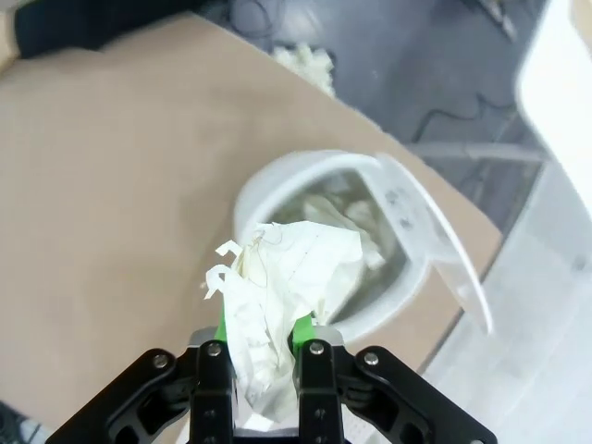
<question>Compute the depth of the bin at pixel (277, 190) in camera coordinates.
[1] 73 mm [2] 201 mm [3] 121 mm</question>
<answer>2</answer>
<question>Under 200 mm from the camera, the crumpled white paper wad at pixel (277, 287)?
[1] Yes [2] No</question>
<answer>1</answer>
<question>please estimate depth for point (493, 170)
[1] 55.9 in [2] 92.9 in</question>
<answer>1</answer>
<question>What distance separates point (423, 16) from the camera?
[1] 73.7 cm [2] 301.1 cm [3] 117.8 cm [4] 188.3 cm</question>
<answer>3</answer>
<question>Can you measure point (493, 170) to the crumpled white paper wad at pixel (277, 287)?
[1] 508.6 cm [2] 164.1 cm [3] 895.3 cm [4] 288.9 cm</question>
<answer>2</answer>
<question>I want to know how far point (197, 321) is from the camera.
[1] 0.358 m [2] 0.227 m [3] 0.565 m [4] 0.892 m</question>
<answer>1</answer>
